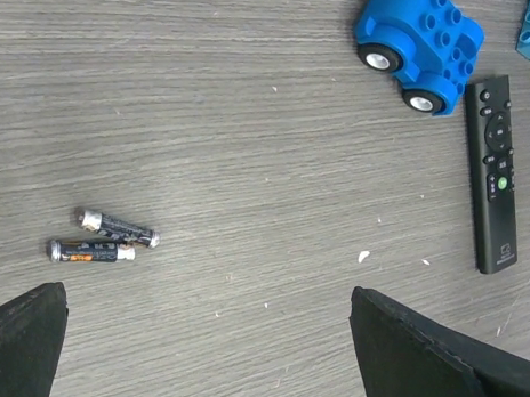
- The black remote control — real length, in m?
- 0.148 m
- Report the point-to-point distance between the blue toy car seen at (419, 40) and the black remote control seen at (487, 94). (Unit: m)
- 0.102 m
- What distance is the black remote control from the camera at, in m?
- 0.356 m
